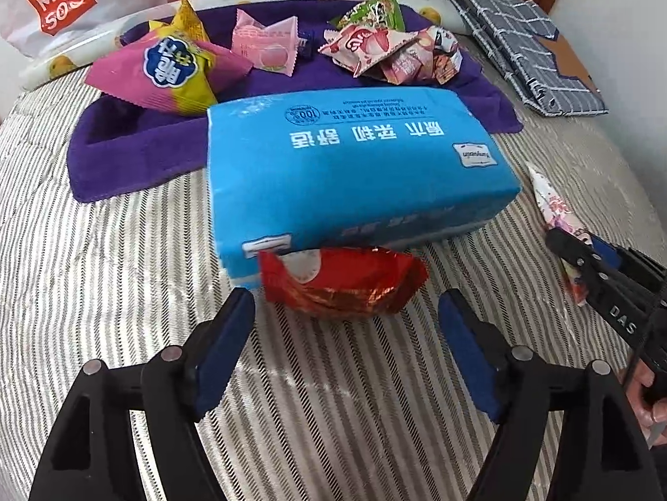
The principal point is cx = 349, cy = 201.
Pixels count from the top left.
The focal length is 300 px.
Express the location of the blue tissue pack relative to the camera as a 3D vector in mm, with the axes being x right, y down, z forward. 21, -21, 130
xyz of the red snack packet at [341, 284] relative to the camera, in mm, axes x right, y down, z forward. -2, 27, 114
